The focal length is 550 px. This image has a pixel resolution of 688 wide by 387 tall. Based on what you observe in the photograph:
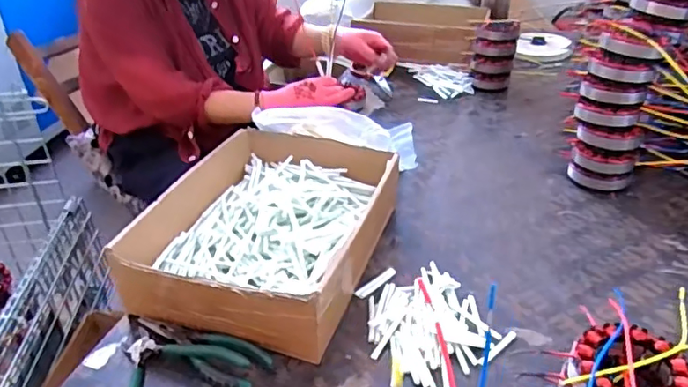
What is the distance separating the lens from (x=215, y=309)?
0.543m

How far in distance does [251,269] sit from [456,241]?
0.268 m

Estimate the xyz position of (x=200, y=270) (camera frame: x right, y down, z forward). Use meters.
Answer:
(-0.169, 0.090, 0.649)

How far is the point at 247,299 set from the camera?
1.704 feet

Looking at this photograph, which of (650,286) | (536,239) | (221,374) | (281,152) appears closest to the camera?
(221,374)

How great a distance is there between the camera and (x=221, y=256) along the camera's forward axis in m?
0.665

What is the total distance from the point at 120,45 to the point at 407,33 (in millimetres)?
614

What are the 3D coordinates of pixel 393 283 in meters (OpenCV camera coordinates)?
(0.058, 0.106, 0.648)

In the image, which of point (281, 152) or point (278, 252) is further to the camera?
point (281, 152)

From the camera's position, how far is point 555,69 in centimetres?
119.6

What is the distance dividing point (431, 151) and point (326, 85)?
0.790ft

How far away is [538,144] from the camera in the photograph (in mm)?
965

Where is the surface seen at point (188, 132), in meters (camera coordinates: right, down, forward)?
(-0.285, -0.112, 1.011)

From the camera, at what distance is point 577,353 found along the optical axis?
0.446 m

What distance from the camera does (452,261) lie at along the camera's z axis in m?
0.686

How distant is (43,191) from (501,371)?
1067 millimetres

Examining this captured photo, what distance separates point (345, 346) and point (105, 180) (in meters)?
0.826

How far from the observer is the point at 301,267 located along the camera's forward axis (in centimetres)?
64.1

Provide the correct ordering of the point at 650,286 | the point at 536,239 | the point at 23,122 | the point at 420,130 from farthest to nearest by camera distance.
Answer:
the point at 23,122
the point at 420,130
the point at 536,239
the point at 650,286

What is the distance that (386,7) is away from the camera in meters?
1.394

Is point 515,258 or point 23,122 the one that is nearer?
point 515,258

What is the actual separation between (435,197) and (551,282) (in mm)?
221

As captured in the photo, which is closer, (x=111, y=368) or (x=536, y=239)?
(x=111, y=368)
